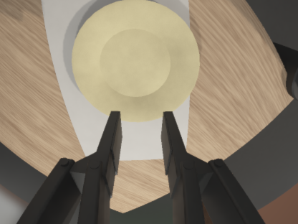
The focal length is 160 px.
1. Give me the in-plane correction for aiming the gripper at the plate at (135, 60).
Left by 0.008 m, up by 0.013 m
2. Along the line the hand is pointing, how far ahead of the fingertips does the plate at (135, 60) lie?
0.119 m
